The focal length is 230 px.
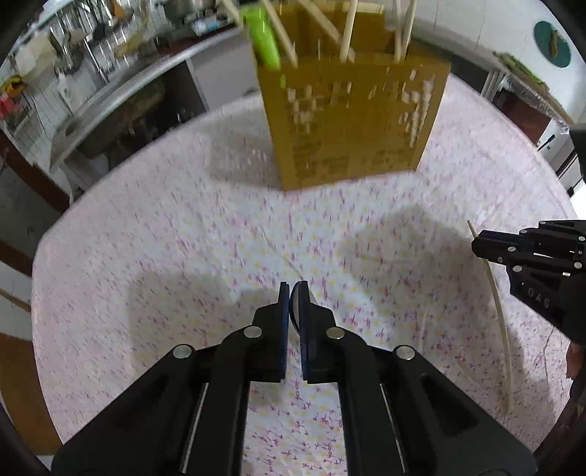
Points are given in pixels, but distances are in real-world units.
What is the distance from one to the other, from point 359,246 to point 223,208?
0.442 ft

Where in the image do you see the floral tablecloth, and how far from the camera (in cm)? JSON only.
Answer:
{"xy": [182, 238], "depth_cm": 20.9}

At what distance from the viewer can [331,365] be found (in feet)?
0.21

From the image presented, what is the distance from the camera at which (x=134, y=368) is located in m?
0.15

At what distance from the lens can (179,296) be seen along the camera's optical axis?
0.18 meters

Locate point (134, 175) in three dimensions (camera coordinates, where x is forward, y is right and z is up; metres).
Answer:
(0.263, -0.231, 0.085)

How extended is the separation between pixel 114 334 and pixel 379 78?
328mm

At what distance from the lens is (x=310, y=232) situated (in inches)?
7.84

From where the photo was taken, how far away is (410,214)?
197 millimetres

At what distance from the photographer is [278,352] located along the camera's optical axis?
2.78 inches

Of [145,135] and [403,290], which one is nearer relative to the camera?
[403,290]

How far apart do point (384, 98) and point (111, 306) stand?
322 millimetres

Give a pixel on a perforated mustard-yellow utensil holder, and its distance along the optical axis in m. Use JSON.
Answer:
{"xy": [352, 121], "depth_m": 0.145}

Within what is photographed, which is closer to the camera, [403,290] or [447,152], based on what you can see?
[403,290]

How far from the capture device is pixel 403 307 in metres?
0.16

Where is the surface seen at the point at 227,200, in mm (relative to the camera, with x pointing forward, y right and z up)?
(223, -66, 34)

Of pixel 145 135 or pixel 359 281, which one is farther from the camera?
pixel 145 135

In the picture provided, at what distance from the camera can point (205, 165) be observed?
0.821 ft

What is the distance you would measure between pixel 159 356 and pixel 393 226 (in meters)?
0.25
